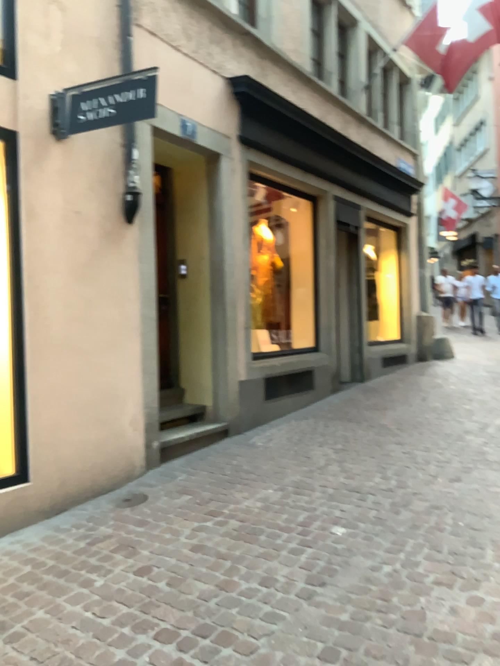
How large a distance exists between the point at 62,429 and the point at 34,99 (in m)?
2.15

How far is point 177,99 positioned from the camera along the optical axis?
4.38 m

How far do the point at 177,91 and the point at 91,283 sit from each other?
1.70 metres

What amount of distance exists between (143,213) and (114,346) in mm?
1031

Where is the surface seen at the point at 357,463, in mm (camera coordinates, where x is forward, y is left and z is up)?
(4348, -837, -1067)

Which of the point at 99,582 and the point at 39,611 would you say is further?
the point at 99,582

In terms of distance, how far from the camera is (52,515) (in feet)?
11.7

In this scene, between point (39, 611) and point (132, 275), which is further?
point (132, 275)

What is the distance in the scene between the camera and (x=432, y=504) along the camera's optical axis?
347 cm

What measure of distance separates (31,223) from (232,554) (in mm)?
2331

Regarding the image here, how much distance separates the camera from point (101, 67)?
160 inches

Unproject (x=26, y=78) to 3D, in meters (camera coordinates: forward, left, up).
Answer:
(3.55, 1.41, 1.57)

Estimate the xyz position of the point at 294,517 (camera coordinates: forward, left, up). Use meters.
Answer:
(3.38, -0.27, -1.16)

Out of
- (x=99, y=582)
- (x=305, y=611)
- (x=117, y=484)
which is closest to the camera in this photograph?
(x=305, y=611)

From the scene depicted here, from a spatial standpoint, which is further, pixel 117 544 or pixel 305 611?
pixel 117 544

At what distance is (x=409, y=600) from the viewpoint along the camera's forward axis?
7.82 feet

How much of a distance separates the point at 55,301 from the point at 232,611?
7.35 ft

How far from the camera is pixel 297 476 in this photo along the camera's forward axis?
4129 millimetres

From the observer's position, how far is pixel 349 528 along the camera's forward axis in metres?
3.19

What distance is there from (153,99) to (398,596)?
3232 mm

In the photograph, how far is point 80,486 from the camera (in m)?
3.79

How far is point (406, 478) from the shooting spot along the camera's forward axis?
13.0ft

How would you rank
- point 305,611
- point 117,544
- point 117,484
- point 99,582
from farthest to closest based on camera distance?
point 117,484, point 117,544, point 99,582, point 305,611
